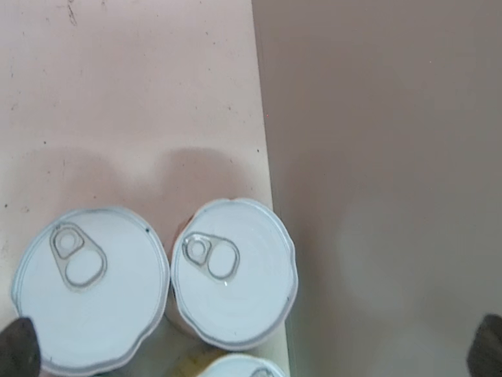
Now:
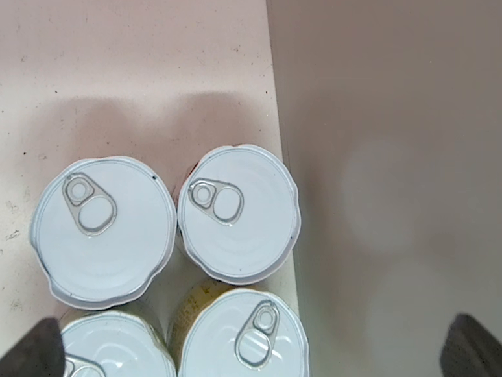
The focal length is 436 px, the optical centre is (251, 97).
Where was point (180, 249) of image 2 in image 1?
[169, 312]
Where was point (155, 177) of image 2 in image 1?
[148, 229]
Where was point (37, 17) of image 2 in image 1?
[31, 67]
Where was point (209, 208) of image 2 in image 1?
[204, 264]
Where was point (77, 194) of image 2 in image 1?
[65, 246]
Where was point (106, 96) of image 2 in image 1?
[97, 148]
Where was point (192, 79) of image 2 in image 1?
[185, 135]
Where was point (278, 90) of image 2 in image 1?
[270, 149]
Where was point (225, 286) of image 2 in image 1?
[217, 353]
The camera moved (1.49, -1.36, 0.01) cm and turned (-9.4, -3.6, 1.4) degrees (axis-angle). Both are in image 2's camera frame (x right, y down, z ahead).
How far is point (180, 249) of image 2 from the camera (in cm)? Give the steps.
Match in image 1: (169, 312)
Lens distortion: small, but non-square pixels can throw off triangulation
Estimated depth ≈ 29.7 cm
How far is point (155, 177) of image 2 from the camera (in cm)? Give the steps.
Match in image 1: (148, 229)
Lens distortion: small, but non-square pixels can throw off triangulation
Estimated depth ≈ 24.7 cm
